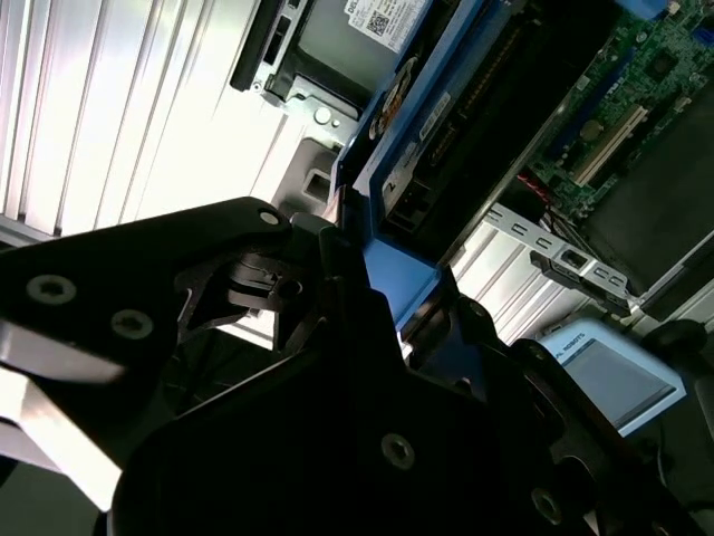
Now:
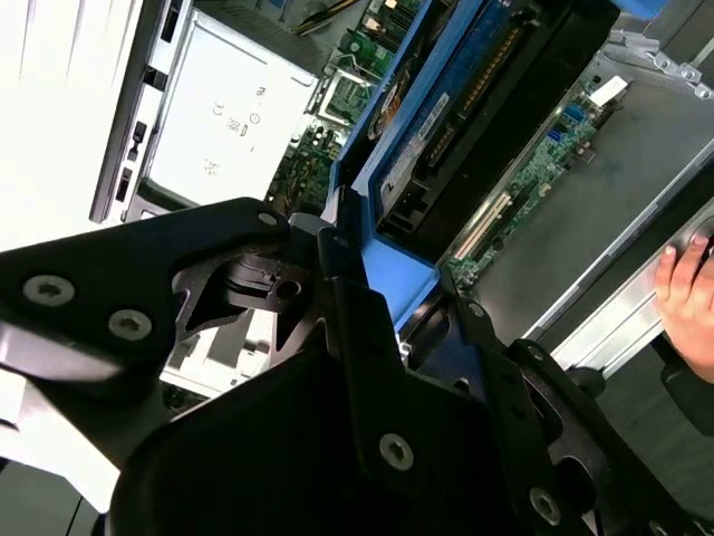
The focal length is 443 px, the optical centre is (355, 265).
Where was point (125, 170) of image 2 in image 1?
[282, 19]
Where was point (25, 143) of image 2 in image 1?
[107, 50]
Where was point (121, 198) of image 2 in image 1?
[270, 59]
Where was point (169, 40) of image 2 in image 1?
out of view
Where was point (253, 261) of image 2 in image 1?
moved
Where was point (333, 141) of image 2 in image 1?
hidden
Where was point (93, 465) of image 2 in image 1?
on the gripper
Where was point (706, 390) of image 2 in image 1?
out of view
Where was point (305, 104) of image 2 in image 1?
out of view
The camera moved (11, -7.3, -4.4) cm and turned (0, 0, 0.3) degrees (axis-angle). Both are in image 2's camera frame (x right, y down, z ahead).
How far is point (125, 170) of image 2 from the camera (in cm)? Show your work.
Same point in image 1: (282, 19)
Lens distortion: small
Corrected for the turn = (282, 19) rotated by (0, 0, -0.3) degrees = (281, 19)
Parallax in x = 281 - 125 = 156 px
Pixels from centre = 281 - 355 = -74 px
Depth = (focal length * move right - pixels from centre * move ahead) / parallax = (443 * 11 - (-74) * (-4.4)) / 156 = (4873 - 325.6) / 156 = 4547.4 / 156 = 29.1 cm
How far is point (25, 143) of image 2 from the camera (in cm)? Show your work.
Same point in image 1: (107, 50)
Lens distortion: small
Corrected for the turn = (107, 50) rotated by (0, 0, -0.3) degrees = (106, 51)
Parallax in y = 51 - 143 = -92 px
Pixels from centre = 51 - 265 = -214 px
Depth = (focal length * move down - pixels from centre * move ahead) / parallax = (443 * (-7.3) - (-214) * (-4.4)) / (-92) = (-3233.9 - 941.6) / (-92) = -4175.5 / (-92) = 45.4 cm
